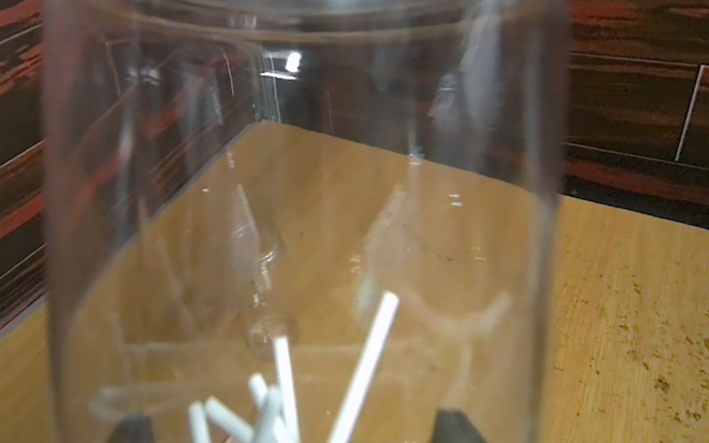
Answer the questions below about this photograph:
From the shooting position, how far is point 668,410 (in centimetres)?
45.3

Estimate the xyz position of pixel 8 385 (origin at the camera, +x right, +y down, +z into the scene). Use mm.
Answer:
(-337, 148, 483)

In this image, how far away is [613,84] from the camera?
594 mm

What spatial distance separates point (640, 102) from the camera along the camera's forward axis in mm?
592

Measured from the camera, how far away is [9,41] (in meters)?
0.47

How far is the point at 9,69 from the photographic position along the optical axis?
1.579 ft

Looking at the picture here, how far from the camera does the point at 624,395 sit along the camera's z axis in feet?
1.52

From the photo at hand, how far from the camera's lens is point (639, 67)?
0.57 metres

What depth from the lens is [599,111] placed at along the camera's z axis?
0.62 m

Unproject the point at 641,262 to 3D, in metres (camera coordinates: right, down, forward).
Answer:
(0.275, 0.032, 0.562)

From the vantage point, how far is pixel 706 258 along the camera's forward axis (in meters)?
0.56

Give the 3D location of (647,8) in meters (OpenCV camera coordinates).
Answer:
(0.287, -0.202, 0.536)
